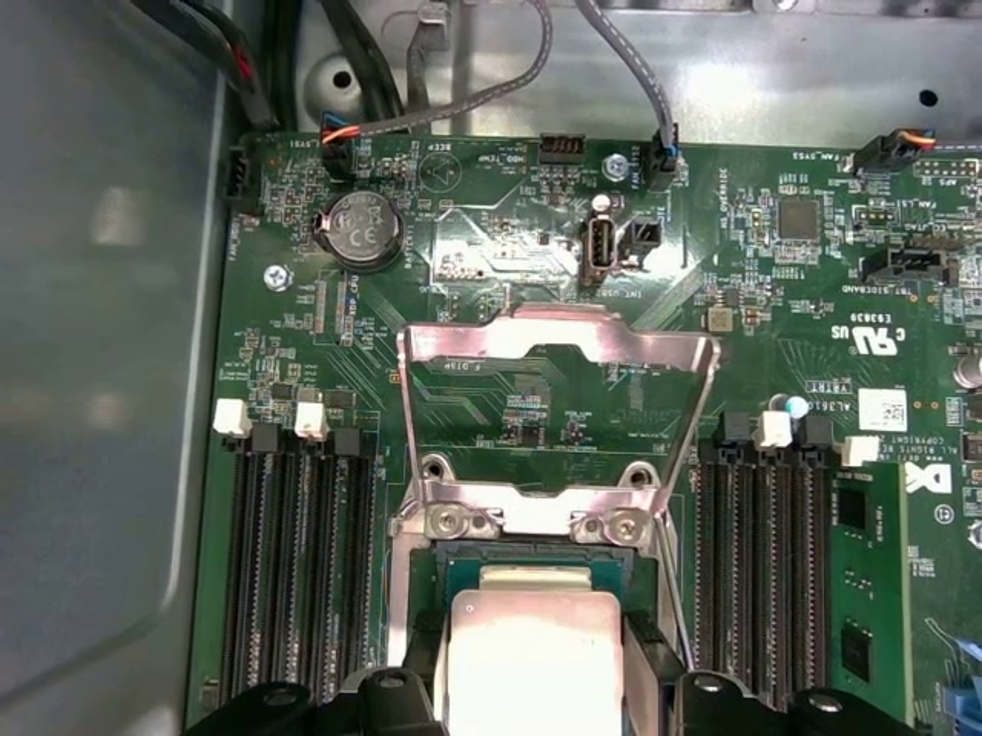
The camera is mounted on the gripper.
Edge to edge, the chip at column 795, row 213 spans 1.1 cm.
The distance of the green motherboard at column 755, row 252 from the chip at column 795, row 213 is about 1.6 cm.
The green motherboard has a depth from the camera of 17.1 cm.
The camera sees the chip at column 795, row 213 at a depth of 17.1 cm.
